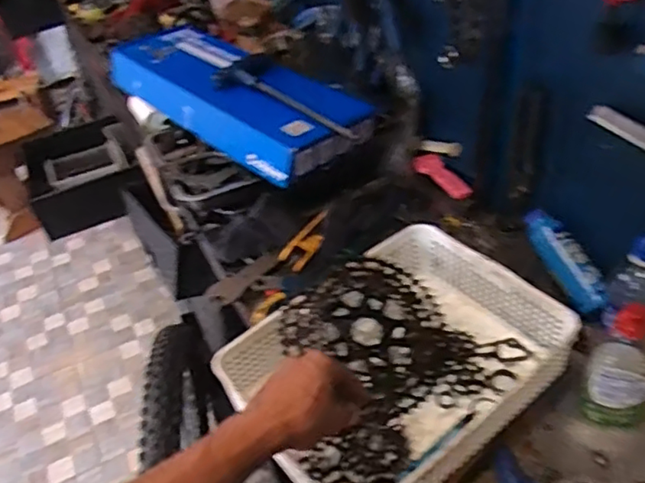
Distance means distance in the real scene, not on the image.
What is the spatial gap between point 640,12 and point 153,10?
1291mm

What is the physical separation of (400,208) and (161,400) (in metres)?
0.477

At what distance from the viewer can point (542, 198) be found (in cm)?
84.4

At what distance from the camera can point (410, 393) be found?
2.247 ft

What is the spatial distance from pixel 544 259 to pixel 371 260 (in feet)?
0.784

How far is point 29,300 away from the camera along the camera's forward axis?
213.3cm

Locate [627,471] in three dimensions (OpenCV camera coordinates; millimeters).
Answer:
(317, 240, 636)

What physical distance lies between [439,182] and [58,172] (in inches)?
37.40

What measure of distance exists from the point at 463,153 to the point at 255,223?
35.3 centimetres

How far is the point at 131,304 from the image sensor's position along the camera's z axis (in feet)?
6.708

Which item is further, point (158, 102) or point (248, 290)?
point (158, 102)

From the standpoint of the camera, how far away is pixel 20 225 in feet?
7.617

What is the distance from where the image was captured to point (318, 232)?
90.4cm

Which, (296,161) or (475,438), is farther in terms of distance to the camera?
(296,161)

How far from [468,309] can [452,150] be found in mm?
329

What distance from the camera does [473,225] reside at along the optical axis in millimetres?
932

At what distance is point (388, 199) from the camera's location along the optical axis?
968 mm

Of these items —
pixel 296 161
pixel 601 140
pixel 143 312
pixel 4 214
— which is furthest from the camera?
pixel 4 214

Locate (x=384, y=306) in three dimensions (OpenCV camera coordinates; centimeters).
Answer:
(7.3, 7.7, 72.5)

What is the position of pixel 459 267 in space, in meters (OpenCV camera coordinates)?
(0.172, 0.033, 0.766)

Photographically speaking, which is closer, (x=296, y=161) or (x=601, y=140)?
(x=601, y=140)

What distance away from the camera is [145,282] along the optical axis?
2.115 m

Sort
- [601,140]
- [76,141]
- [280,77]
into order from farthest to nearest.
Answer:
1. [76,141]
2. [280,77]
3. [601,140]
